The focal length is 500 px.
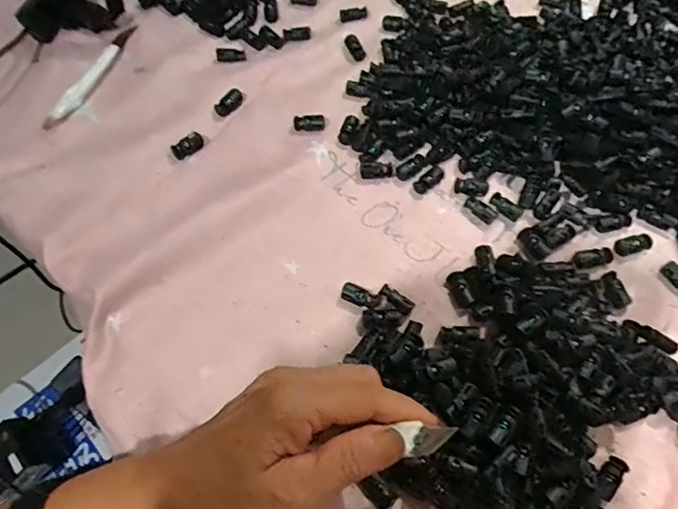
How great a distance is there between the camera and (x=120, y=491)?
233 millimetres

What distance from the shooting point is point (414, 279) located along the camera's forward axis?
14.88 inches

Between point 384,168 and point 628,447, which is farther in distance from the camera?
point 384,168

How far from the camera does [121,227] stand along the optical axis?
395 millimetres

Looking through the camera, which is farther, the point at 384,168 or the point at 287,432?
the point at 384,168

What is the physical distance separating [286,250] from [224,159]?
0.098 meters

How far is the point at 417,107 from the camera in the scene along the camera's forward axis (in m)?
0.428

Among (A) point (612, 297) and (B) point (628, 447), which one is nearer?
(B) point (628, 447)

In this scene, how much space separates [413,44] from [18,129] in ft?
1.155

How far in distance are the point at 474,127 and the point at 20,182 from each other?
37.3 centimetres

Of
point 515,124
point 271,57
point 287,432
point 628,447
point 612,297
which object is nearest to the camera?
point 287,432

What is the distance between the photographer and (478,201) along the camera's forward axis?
0.407m

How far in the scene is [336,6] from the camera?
0.507 meters

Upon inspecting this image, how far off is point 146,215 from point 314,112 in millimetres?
167

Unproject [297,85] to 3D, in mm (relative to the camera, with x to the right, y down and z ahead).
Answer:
(-38, -154, 458)

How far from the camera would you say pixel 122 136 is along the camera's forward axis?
0.431 metres

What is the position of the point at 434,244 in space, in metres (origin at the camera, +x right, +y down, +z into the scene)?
(0.075, -0.008, 0.393)

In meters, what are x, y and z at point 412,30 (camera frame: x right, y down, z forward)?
(0.072, -0.219, 0.492)

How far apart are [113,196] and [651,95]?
1.452 feet

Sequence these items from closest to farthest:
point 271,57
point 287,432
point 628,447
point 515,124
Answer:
point 287,432 < point 628,447 < point 515,124 < point 271,57

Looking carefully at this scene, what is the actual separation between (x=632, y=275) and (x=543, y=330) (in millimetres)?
100

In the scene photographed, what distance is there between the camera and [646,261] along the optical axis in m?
0.387

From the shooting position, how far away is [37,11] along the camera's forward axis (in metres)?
0.483
